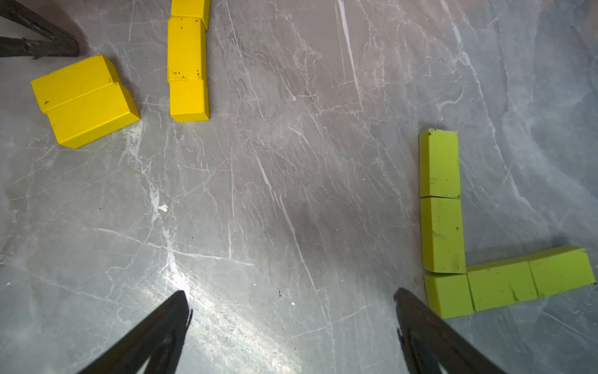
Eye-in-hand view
Operator: What's your best estimate of how long the yellow brick seen at <185, 29> is?
Robot: Looks like 6.0 centimeters.
Operator: How wide does the yellow brick seen at <185, 29> measure?
Robot: Roughly 3.3 centimeters.
Operator: I'd like to know the distance between the yellow brick seen at <185, 29> and the cube seen at <447, 287>.
Robot: Estimated: 31.7 centimeters.
Operator: i need the depth for the cube seen at <447, 287>
Robot: 17.7 centimeters, roughly.
